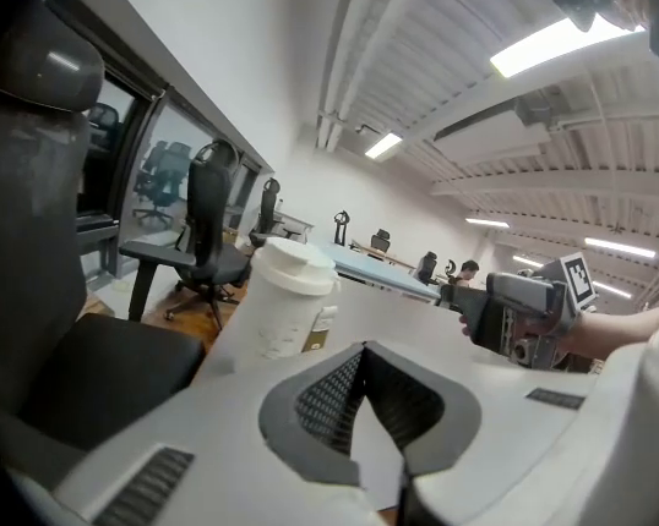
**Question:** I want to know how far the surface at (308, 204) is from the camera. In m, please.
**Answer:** about 4.008 m

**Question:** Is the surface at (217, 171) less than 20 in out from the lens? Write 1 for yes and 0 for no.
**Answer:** 0

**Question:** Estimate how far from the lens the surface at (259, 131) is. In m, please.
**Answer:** about 1.732 m

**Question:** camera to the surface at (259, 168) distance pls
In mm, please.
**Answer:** about 3027 mm

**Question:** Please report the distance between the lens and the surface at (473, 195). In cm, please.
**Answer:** about 340.4 cm

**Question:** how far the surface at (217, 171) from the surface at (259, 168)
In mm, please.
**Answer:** about 2663 mm

